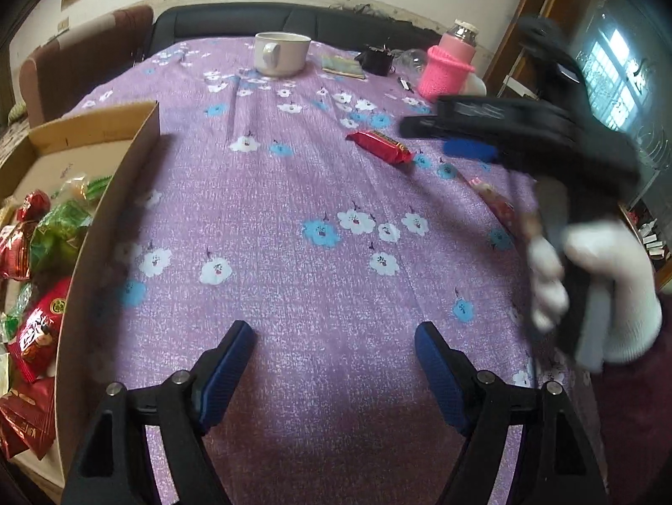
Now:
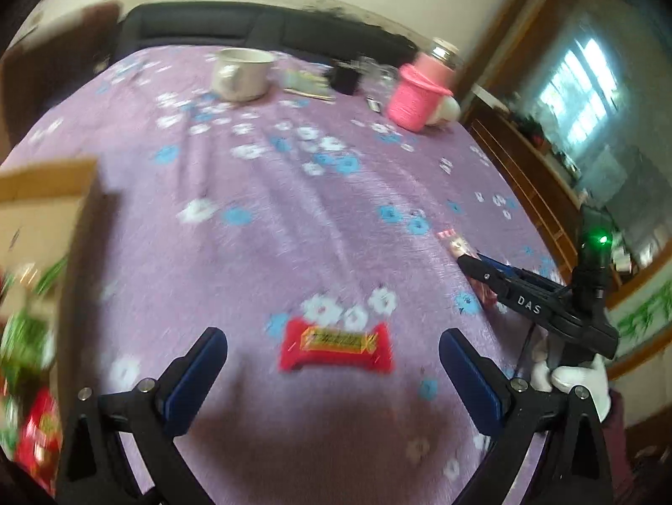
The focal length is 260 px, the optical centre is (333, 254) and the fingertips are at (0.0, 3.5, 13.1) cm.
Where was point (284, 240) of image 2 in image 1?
[322, 168]
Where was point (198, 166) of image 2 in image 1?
[245, 116]
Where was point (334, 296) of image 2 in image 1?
[368, 212]
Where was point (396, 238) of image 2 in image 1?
[427, 179]
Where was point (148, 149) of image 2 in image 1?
[197, 107]
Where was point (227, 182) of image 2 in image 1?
[271, 127]
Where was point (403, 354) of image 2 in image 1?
[437, 271]
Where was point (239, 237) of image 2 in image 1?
[281, 164]
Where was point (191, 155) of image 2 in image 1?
[238, 109]
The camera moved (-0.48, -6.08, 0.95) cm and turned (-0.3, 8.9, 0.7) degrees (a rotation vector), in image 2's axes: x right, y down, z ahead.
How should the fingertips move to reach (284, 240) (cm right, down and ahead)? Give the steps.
Same point in image 1: (322, 168)
Lens distortion: small
Without the rotation = (322, 168) rotated by (0.3, -8.9, -0.7) degrees = (280, 165)
Shift in y = 165 - 240 = -75 px
Pixels from centre = 165 - 254 = -89 px
Depth = (focal length * move down - pixels from centre * move ahead) / shift = (260 * (-6.08) - (-89) * 0.95) / (-75) = (-1580.8 - (-84.55)) / (-75) = -1496.25 / (-75) = 19.9 cm
Right of the camera = (x - centre x) * depth / focal length = (284 - 333) * 19.9 / 260 = -3.8 cm
Down from the camera = (y - centre y) * depth / focal length = (240 - 254) * 19.9 / 260 = -1.1 cm
From the fingertips = (right, down, depth) - fingertips = (-3.8, -1.1, 19.9) - (0.0, 3.5, 13.1) = (-3.8, -4.6, 6.8) cm
Between the fingers? no
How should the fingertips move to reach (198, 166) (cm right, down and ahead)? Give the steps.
Same point in image 1: (245, 116)
Lens distortion: too large to triangulate
Estimated depth ~ 19.9 cm
Right of the camera ~ -12.0 cm
Down from the camera ~ -7.8 cm
From the fingertips = (right, down, depth) - fingertips = (-12.0, -7.8, 19.9) - (0.0, 3.5, 13.1) = (-12.0, -11.3, 6.8) cm
Between the fingers? no
